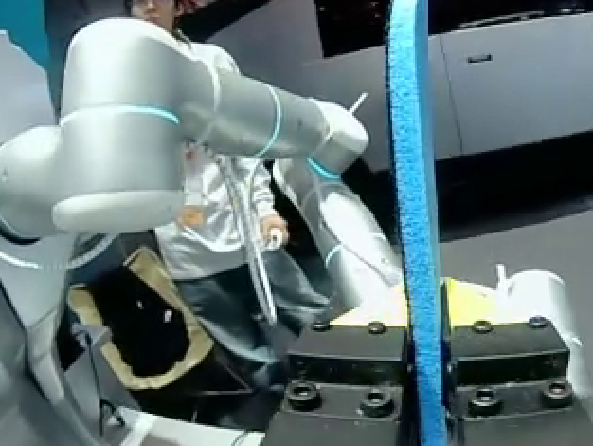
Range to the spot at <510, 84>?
Approximately 82.5 inches.
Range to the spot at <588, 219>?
Approximately 29.2 inches.
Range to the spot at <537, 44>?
Approximately 75.6 inches.
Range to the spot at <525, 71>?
Approximately 79.7 inches.
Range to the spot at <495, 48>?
Approximately 79.7 inches.
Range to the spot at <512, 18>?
Approximately 78.1 inches.
